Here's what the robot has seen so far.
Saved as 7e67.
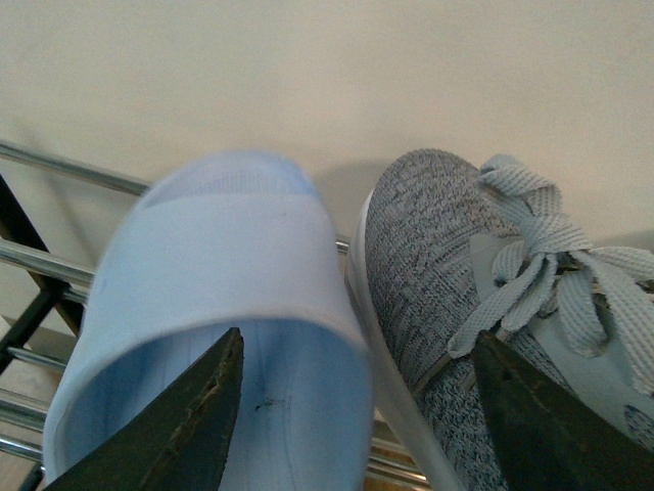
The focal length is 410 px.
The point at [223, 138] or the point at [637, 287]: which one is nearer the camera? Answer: point at [637, 287]
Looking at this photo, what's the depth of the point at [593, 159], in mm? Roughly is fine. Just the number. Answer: 231
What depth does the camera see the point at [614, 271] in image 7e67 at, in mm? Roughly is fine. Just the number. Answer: 92
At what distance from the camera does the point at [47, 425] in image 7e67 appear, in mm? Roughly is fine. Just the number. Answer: 100
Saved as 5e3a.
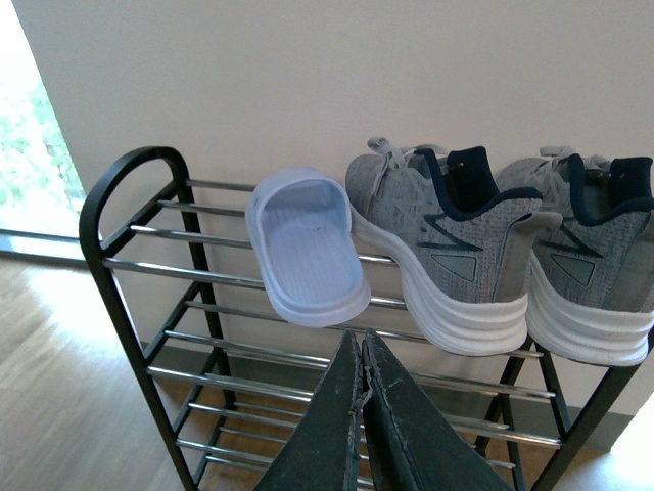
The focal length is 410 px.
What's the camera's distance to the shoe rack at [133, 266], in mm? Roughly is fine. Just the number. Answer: 405
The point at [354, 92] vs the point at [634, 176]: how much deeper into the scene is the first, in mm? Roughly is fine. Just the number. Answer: 166
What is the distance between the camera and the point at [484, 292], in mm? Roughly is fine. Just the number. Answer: 271
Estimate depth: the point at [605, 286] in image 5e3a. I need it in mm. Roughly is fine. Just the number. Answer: 263
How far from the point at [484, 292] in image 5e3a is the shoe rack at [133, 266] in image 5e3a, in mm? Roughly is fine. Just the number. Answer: 328
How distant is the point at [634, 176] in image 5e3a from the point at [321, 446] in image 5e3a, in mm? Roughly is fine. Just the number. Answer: 355
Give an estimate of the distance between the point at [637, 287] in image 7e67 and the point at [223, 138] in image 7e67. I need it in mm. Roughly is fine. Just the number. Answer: 234
